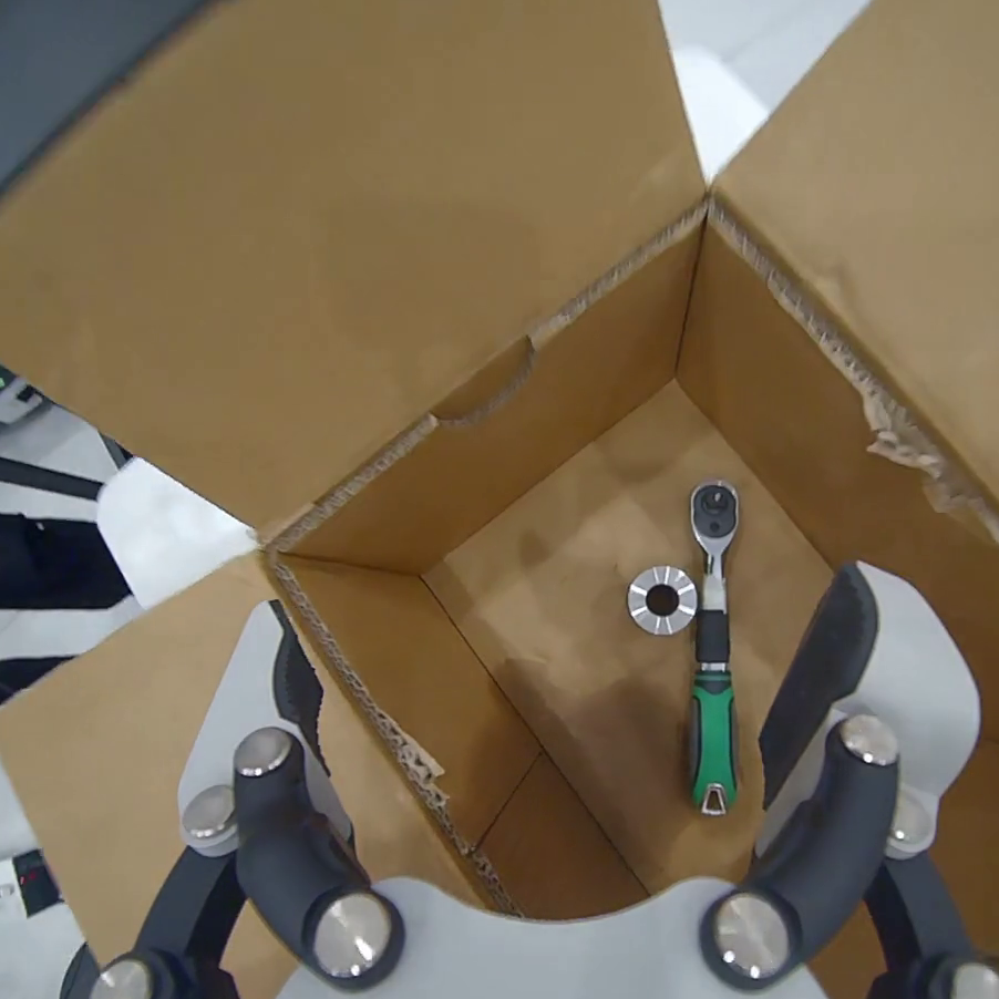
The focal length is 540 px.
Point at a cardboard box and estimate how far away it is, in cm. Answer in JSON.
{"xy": [394, 259], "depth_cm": 18.3}
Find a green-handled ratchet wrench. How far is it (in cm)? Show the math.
Pixel: (713, 498)
Edge pixels: (713, 815), (714, 481)
Span in pixels = sqrt((714 - 713)**2 + (815 - 481)**2) = 334 px
Actual span ~ 19.6 cm
Depth = focal length * actual span / span in pixels = 540 * 19.6 / 334 = 31.7 cm
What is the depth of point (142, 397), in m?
0.172
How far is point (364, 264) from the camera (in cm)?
18.0
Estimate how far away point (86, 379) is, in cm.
16.0
